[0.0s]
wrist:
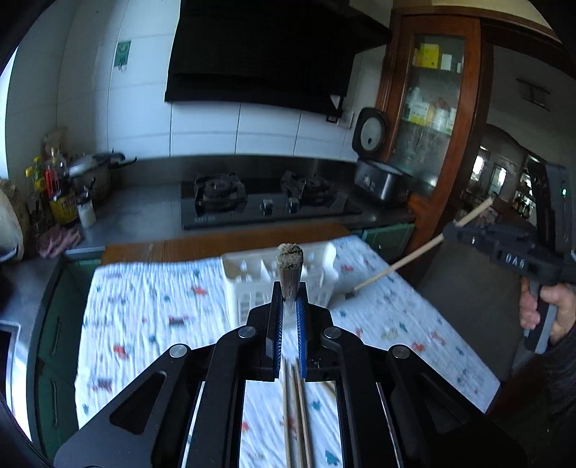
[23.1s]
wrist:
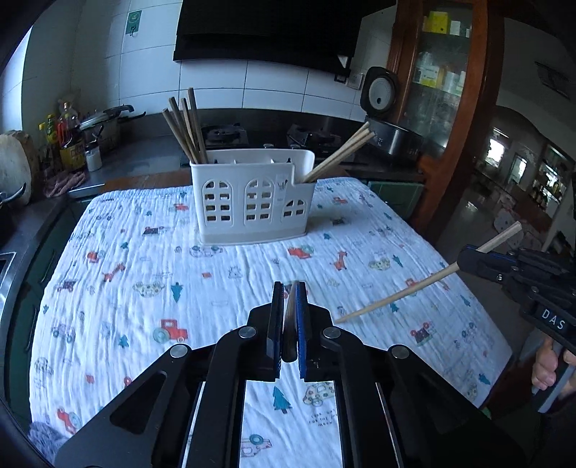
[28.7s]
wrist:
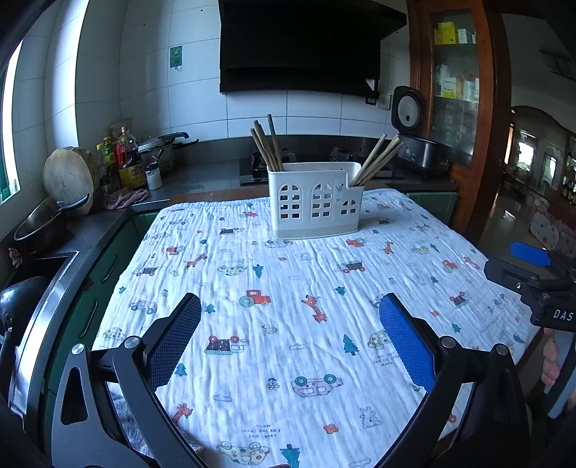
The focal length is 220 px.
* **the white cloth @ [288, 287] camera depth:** 0.337 metres
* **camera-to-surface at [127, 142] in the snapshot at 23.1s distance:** 0.804 metres
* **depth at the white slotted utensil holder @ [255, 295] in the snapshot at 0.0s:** 0.308 metres
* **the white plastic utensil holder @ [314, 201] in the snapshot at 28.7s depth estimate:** 0.421 metres
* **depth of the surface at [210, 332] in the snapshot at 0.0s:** 0.350 metres
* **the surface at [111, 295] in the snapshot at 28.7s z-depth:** 0.494 metres
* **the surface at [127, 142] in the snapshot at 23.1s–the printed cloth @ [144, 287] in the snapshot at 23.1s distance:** 0.957 metres
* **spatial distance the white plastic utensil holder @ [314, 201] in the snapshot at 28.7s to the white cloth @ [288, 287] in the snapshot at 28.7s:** 0.175 metres
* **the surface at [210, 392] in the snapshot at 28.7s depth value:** 0.186 metres
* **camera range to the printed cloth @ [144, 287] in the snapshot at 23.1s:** 0.262 metres
